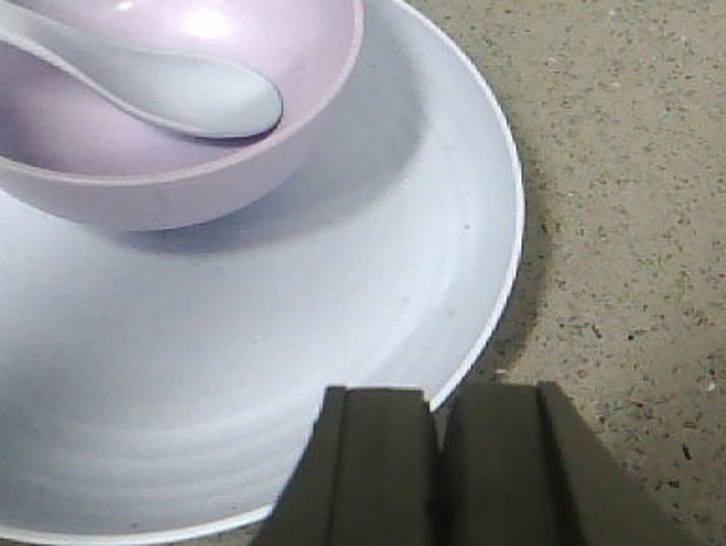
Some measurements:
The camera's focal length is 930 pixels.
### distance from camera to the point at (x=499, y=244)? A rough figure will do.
The point at (x=499, y=244) lies at roughly 29cm from the camera.

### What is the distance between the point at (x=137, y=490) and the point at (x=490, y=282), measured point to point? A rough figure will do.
The real-world distance between the point at (x=137, y=490) and the point at (x=490, y=282) is approximately 11cm.

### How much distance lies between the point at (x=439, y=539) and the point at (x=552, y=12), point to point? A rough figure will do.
The direct distance between the point at (x=439, y=539) and the point at (x=552, y=12) works out to 34cm.

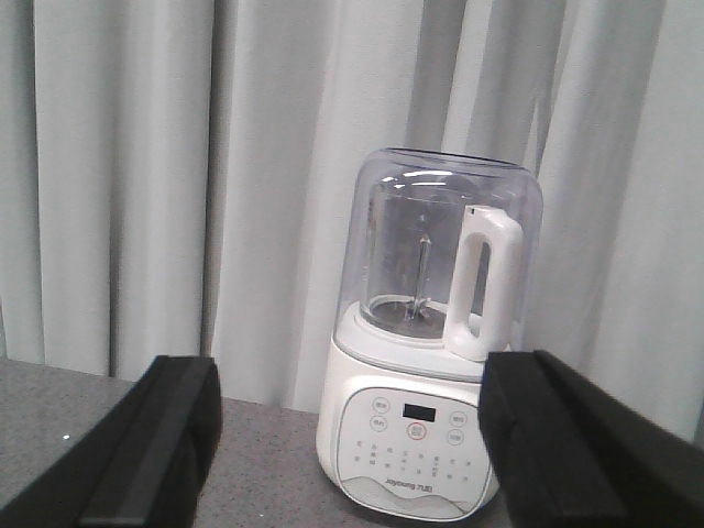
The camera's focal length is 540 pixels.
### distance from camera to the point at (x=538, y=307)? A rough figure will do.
The point at (x=538, y=307) lies at roughly 68cm from the camera.

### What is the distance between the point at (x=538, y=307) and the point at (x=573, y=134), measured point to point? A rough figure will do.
The real-world distance between the point at (x=538, y=307) and the point at (x=573, y=134) is approximately 21cm.

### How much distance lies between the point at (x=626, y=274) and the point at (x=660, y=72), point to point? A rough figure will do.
The direct distance between the point at (x=626, y=274) and the point at (x=660, y=72) works out to 24cm.

